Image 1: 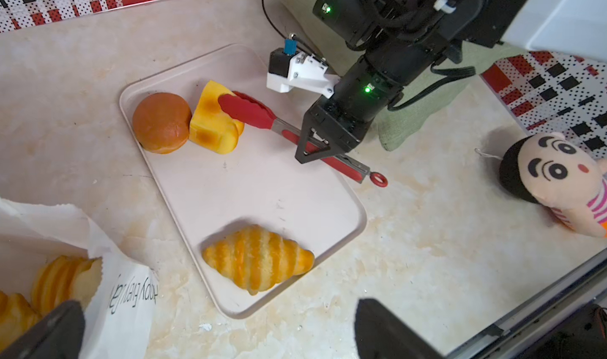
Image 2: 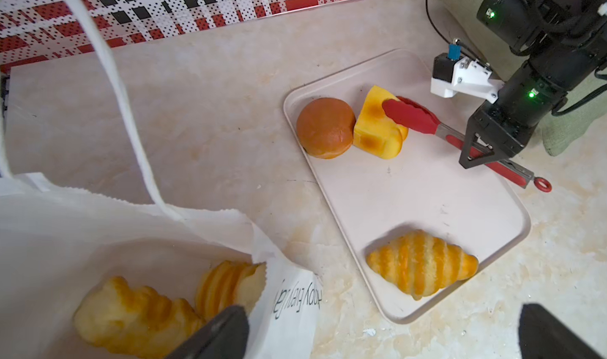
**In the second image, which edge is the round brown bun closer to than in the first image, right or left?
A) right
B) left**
A

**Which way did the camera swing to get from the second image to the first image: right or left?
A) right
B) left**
A

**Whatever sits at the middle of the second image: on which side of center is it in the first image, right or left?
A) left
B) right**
A

